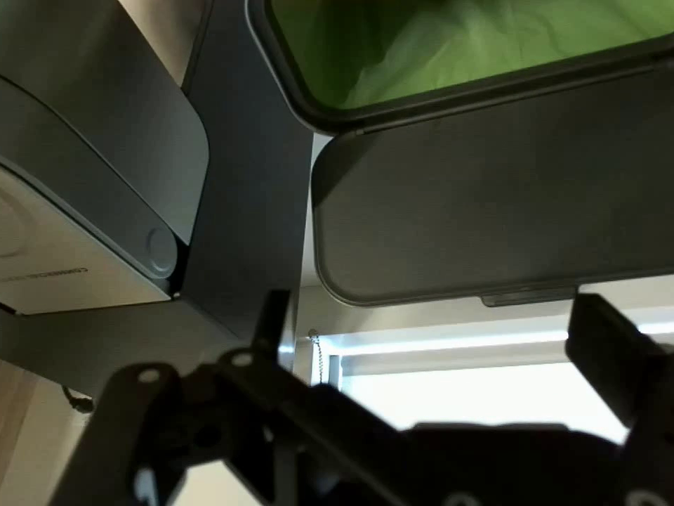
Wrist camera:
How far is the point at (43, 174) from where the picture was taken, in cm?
Approx. 21.6 cm

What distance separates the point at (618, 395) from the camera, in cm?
Approx. 13.2 cm

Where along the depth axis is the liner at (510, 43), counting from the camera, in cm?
Approx. 31.0 cm

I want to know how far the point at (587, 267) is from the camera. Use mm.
Approx. 257 mm

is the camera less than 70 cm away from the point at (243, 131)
Yes

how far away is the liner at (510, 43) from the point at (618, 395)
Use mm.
Approx. 243 mm

